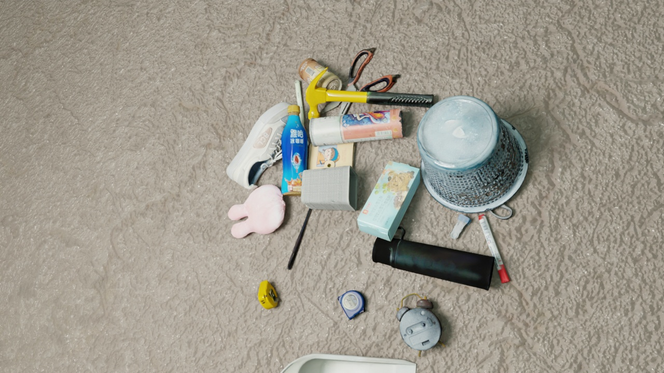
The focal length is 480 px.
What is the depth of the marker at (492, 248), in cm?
97.8
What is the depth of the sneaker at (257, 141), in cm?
118.3
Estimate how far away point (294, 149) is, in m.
1.115
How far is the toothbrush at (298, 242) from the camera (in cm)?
113.4
